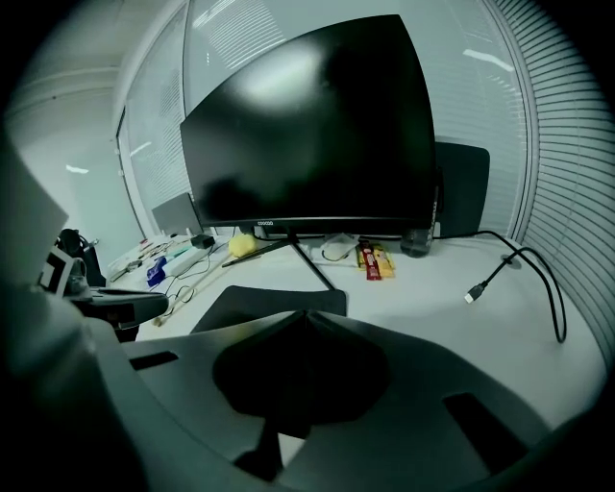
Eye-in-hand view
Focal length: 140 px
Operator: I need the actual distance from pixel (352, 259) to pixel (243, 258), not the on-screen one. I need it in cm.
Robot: Approximately 29.0 cm
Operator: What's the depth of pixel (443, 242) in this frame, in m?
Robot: Approximately 0.308 m
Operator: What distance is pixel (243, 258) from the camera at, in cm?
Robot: Approximately 38.7 cm
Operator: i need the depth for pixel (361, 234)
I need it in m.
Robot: Approximately 0.396 m
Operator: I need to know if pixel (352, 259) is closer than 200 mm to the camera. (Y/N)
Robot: N
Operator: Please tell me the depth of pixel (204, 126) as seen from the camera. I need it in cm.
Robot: Approximately 25.4 cm
